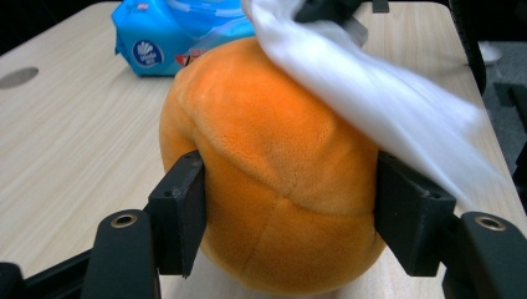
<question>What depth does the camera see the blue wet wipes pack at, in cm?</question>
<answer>26.1</answer>
